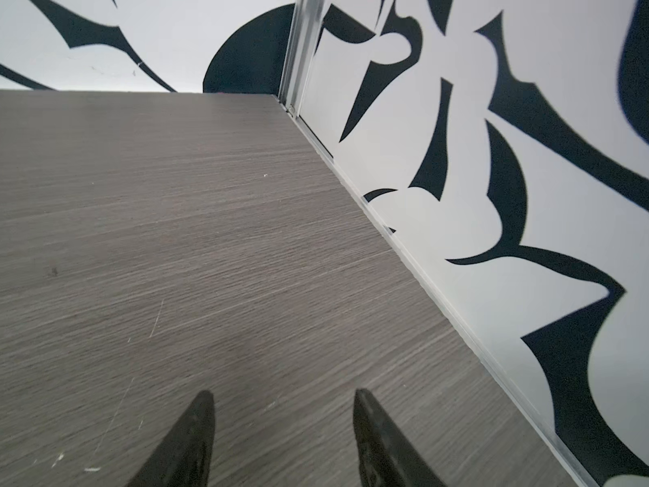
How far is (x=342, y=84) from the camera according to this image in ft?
1.360

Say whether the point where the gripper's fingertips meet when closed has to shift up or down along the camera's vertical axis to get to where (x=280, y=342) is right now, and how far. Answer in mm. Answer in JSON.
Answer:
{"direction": "down", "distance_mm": 19}

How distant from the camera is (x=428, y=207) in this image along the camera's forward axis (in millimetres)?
346

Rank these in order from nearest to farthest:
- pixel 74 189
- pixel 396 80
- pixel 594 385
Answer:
pixel 74 189
pixel 594 385
pixel 396 80

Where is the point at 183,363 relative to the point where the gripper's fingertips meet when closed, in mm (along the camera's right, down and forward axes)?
(-80, 24, 78)

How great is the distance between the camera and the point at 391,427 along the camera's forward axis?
0.241ft

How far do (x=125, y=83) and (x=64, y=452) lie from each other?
41.9cm

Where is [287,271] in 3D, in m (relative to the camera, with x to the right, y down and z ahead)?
(-0.035, 0.024, 0.246)

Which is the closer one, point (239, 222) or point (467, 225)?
point (239, 222)

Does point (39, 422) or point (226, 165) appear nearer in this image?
point (39, 422)

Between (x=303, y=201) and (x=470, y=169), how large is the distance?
17.4 centimetres

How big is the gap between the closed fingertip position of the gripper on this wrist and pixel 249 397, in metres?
0.098

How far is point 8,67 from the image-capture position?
27.5 cm

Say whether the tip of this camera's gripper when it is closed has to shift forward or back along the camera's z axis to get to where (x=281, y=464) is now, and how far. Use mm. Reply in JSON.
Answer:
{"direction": "forward", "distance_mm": 66}

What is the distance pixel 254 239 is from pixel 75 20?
1.110ft

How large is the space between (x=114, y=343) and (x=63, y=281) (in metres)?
0.062

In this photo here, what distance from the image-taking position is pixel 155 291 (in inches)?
7.53

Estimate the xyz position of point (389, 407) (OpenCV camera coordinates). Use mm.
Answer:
(45, 111, 205)

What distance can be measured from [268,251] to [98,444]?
170 millimetres

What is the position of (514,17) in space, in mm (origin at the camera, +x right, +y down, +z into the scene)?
(153, -174, 251)

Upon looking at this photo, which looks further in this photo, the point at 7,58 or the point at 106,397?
the point at 7,58

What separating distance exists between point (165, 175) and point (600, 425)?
0.450 m

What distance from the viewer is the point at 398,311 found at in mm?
262

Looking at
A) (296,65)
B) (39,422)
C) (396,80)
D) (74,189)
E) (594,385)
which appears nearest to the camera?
(39,422)

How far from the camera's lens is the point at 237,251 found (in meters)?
0.240

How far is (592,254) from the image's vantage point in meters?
0.246

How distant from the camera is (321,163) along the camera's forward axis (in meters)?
0.371
